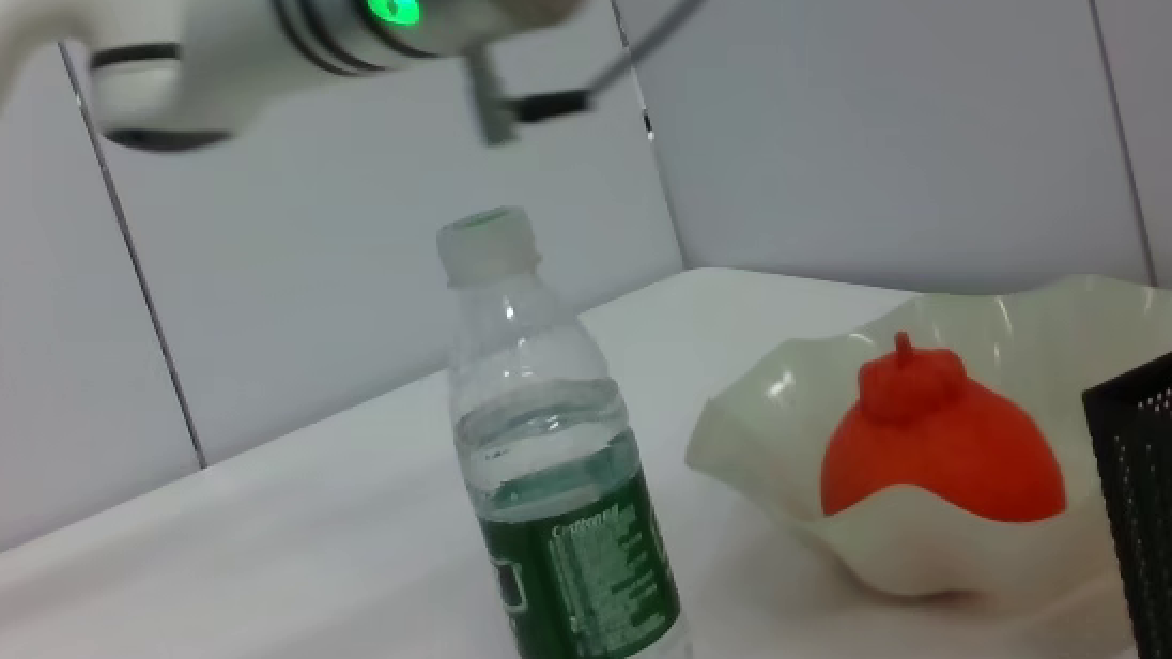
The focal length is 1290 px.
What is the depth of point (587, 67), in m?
0.988
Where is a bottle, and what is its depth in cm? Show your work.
Location: (537, 407)
Endpoints: (467, 481), (632, 435)
Apparent size = √((632 - 467)² + (481 - 435)²) = 171 px
Physical size ≈ 5.7 cm
Depth = focal length × physical size / apparent size = 1290 × 5.7 / 171 = 43.0 cm
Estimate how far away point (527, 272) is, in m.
0.431
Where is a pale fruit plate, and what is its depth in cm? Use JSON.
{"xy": [1046, 343], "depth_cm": 56.8}
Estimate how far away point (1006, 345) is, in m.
0.578
